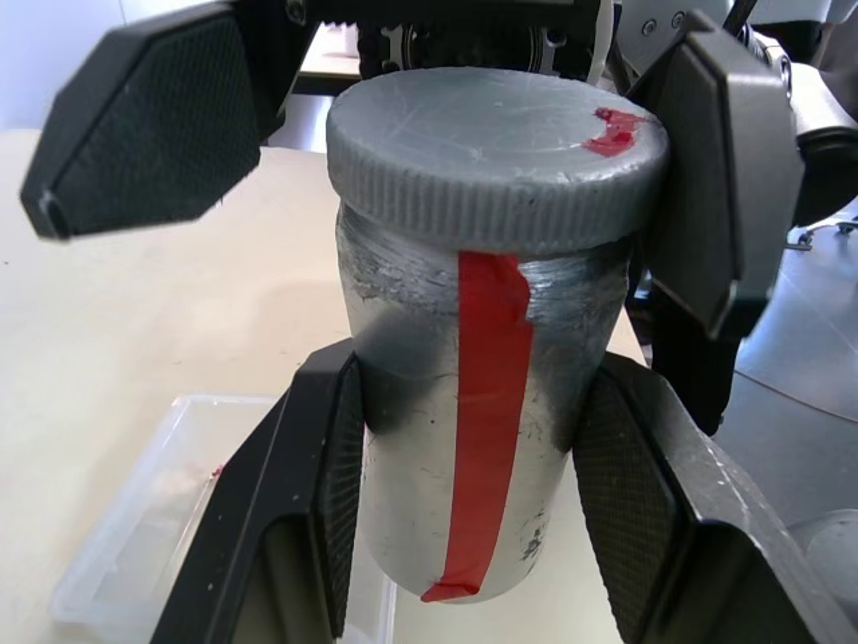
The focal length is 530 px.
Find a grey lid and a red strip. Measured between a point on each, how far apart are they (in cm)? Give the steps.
Grey lid: at (463, 157), depth: about 6.2 cm
Red strip: at (496, 332), depth: about 6.7 cm
Offset in the image plane: about 2.1 cm
Depth offset = 6.7 - 6.2 = 0.5 cm
Straight-line distance = sqrt(offset in the image plane^2 + depth offset^2) = sqrt(2.1^2 + 0.5^2) = 2.2 cm
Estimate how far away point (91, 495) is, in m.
0.24
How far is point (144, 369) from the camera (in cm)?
32.1
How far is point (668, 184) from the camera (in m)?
0.07
